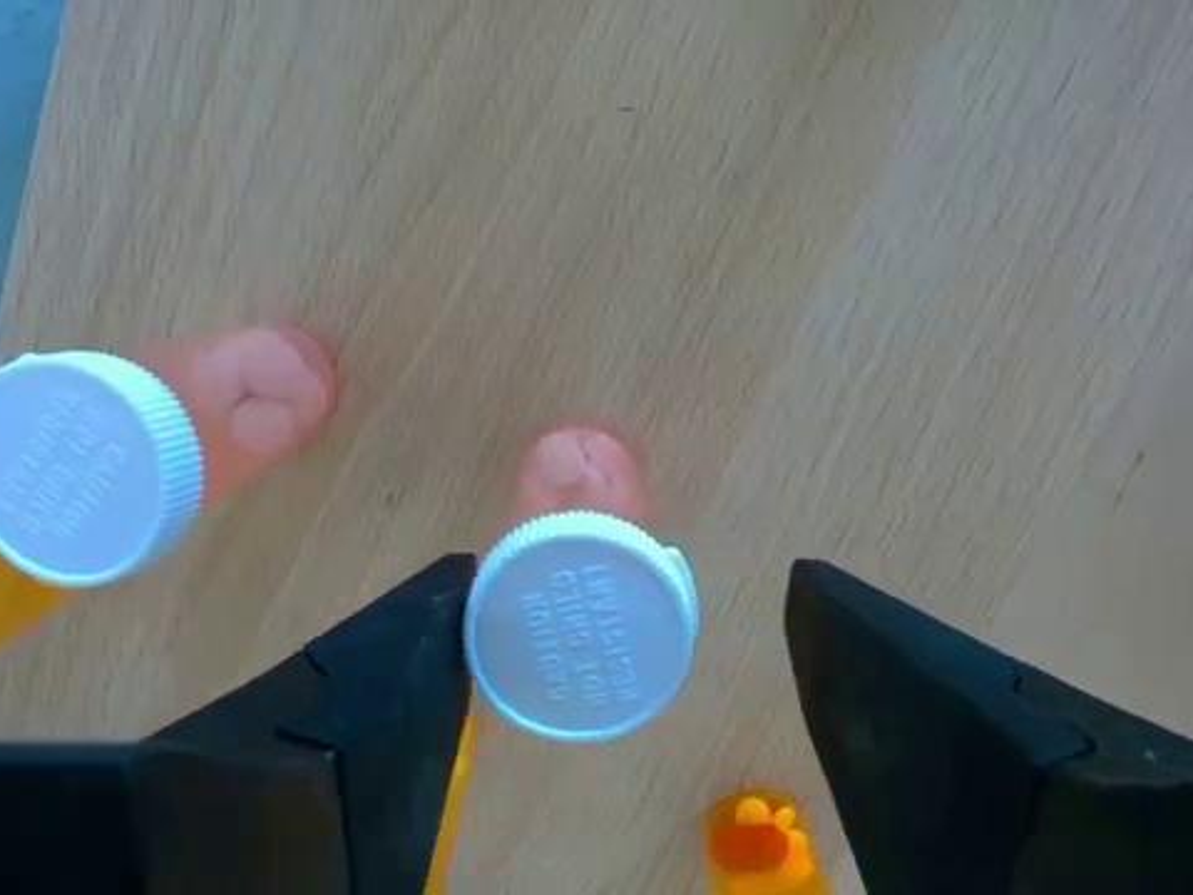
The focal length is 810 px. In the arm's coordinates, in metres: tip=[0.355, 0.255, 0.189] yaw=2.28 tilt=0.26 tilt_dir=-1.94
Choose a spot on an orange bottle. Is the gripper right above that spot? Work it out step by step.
Orange bottle: pixel (105, 443)
Spot straight below the gripper: (637, 596)
Offset right in the image ≈ -0.061 m
Offset up in the image ≈ 0.022 m
Image right, in the arm's axes = (cos(yaw), sin(yaw)) = (cos(2.28), sin(2.28)) = (-0.651, 0.759)
Image up, in the arm's axes = (-sin(yaw), cos(yaw)) = (-0.759, -0.651)
Move = offset right * image right + offset up * image up = -0.061 * (-0.651, 0.759) + 0.022 * (-0.759, -0.651) = (0.023, -0.061) m
Target = tip + move = (0.355, 0.255) + (0.023, -0.061) = (0.378, 0.194) m
Length of the move = sqrt(0.023^2 + (-0.061)^2) = 0.065 m
Lined up (within 0.02 m)? 0.065 >= 0.02, so no
